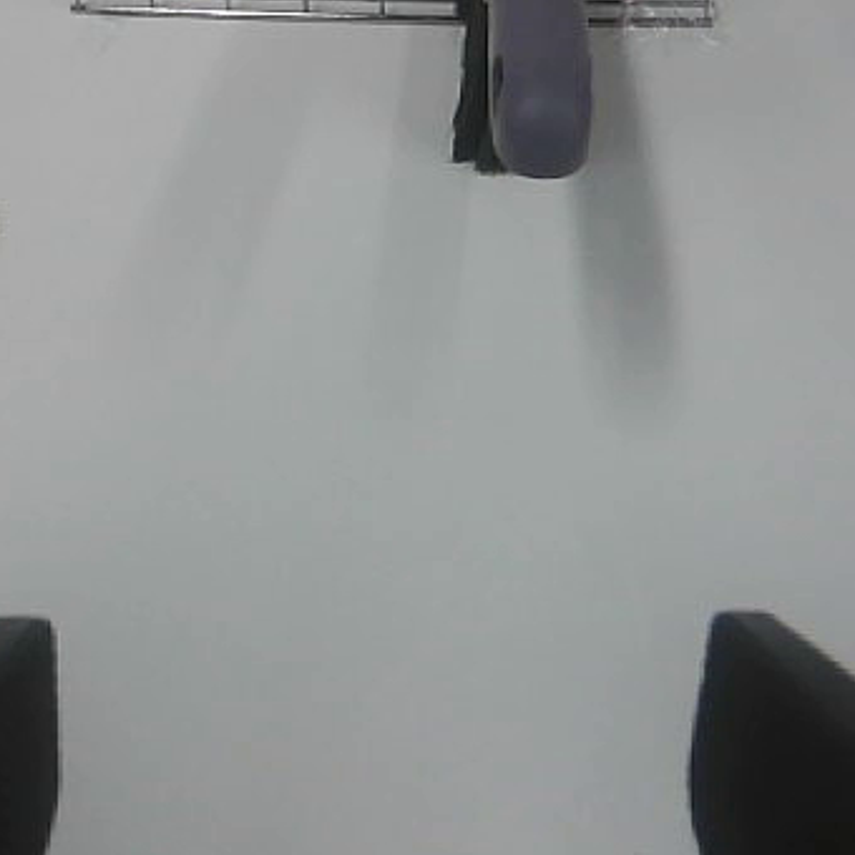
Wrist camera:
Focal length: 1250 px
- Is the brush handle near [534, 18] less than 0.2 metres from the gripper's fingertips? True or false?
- False.
